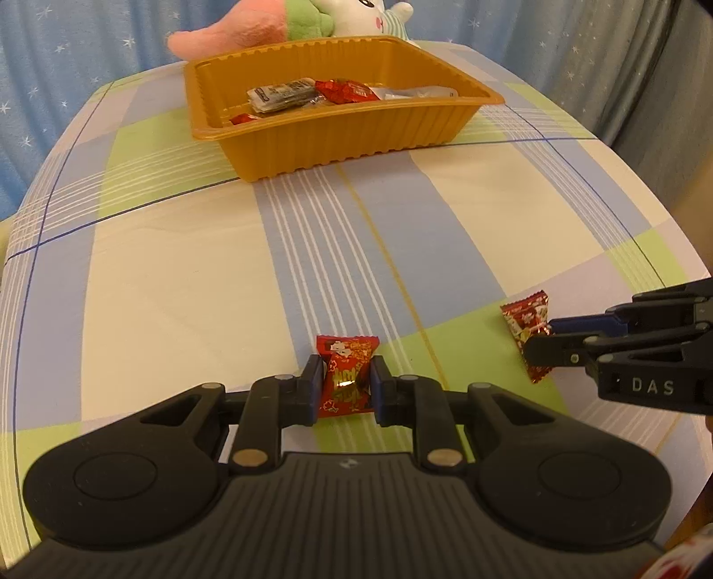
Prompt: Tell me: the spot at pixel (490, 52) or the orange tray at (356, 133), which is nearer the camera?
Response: Between the spot at pixel (490, 52) and the orange tray at (356, 133), the one that comes first in depth is the orange tray at (356, 133).

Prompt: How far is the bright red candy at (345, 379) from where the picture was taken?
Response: In camera coordinates, the bright red candy at (345, 379) has a depth of 14.8 centimeters.

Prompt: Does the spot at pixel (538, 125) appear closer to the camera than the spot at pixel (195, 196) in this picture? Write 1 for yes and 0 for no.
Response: 0

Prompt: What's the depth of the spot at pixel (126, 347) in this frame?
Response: The distance from the camera to the spot at pixel (126, 347) is 17.5 centimeters.

